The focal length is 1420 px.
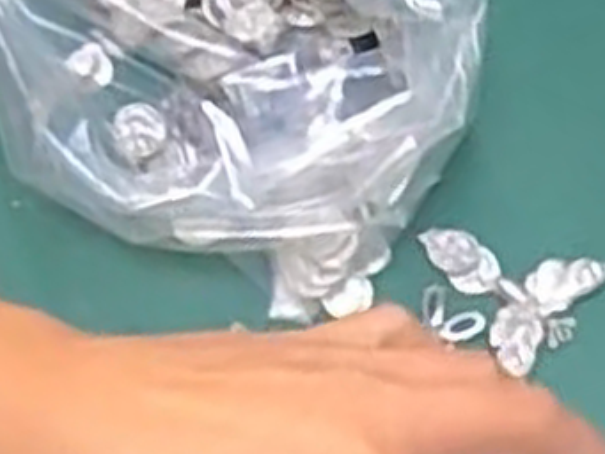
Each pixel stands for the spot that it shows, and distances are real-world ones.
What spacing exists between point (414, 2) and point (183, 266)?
107 millimetres

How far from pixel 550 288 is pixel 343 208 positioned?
0.069m

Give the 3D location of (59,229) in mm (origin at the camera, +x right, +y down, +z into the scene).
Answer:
(-69, 1, 402)

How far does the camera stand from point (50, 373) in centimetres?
30.7

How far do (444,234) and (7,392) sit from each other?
0.493 ft

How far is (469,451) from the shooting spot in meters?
0.318

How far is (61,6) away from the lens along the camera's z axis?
391 mm

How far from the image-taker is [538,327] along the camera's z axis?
397 mm

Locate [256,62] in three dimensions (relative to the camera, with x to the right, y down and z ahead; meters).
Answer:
(-0.013, -0.046, 0.395)

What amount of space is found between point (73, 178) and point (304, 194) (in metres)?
0.061

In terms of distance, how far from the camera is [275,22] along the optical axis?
0.402 metres

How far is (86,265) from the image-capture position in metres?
0.405

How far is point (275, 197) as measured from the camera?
37.8 cm

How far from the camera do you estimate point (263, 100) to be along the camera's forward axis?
0.396 meters

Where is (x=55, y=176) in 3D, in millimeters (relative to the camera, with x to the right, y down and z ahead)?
(-63, -13, 358)

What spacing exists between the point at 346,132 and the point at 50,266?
0.319 feet

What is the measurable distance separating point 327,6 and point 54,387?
15.7 cm

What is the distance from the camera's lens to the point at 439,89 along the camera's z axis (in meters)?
0.367
